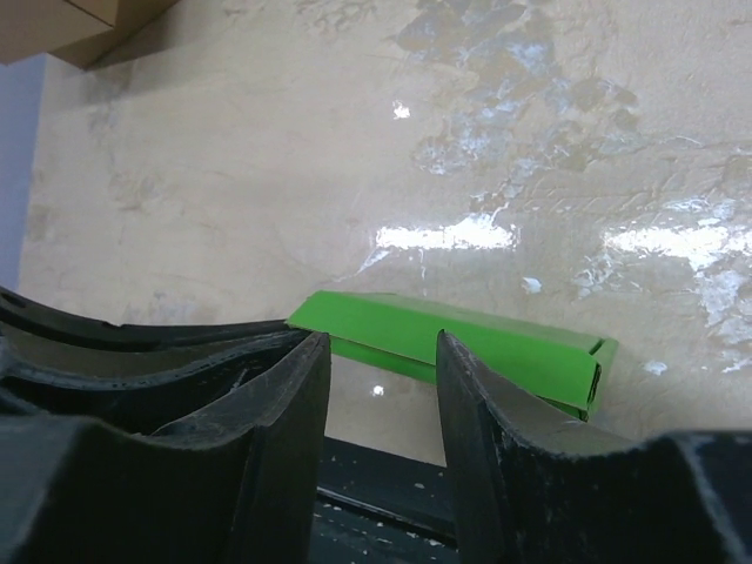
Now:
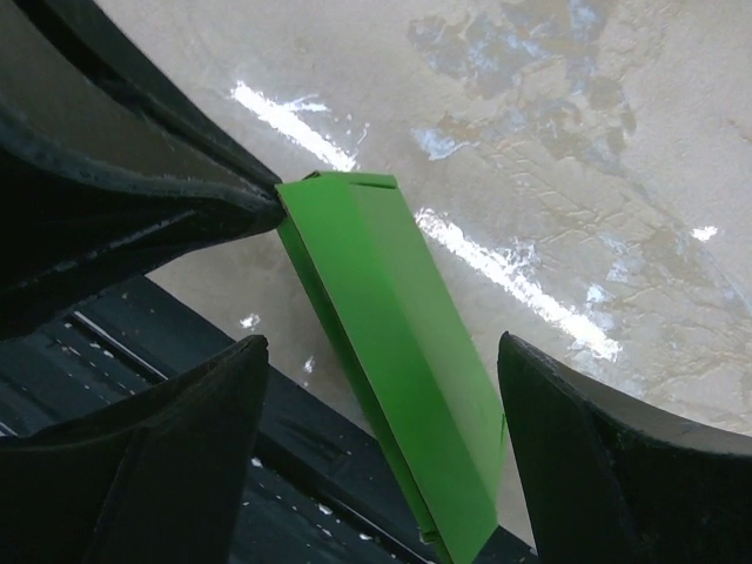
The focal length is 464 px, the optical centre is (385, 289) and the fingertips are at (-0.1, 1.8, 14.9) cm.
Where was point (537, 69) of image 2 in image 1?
[520, 117]
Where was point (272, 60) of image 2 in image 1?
[340, 244]
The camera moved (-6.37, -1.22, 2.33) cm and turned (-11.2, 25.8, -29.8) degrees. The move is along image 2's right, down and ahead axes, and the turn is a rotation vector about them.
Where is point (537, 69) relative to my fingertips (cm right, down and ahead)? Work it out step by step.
Match in image 1: (520, 117)
Lens distortion: small
Corrected for the turn = (520, 117) rotated by (11.2, -25.8, 29.8) degrees = (410, 65)
Parallax in x = 410 - 537 = -127 px
Pixels from centre = 410 - 385 = 25 px
Depth = (focal length · move right - pixels from centre · move ahead) / parallax = (464 · (-6.37) - 25 · 2.33) / (-127) = (-2955.68 - 58.25) / (-127) = -3013.93 / (-127) = 23.7 cm
Right of the camera ≈ 7.9 cm
Down from the camera ≈ -11.4 cm
Offset = (right, down, depth) - fingertips = (7.9, -11.4, 23.7) - (-0.1, 1.8, 14.9) = (8.0, -13.2, 8.8) cm
Between the fingers? no
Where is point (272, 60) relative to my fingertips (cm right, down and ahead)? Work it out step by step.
Match in image 1: (340, 244)
Lens distortion: small
Corrected for the turn = (340, 244) rotated by (11.2, -25.8, 29.8) degrees = (168, 57)
Parallax in x = 168 - 272 = -104 px
Pixels from centre = 168 - 385 = -217 px
Depth = (focal length · move right - pixels from centre · move ahead) / parallax = (464 · (-6.37) - (-217) · 2.33) / (-104) = (-2955.68 - (-505.61)) / (-104) = -2450.07 / (-104) = 23.6 cm
Right of the camera ≈ -5.8 cm
Down from the camera ≈ -11.8 cm
Offset = (right, down, depth) - fingertips = (-5.8, -11.8, 23.6) - (-0.1, 1.8, 14.9) = (-5.7, -13.6, 8.7) cm
Between the fingers? no
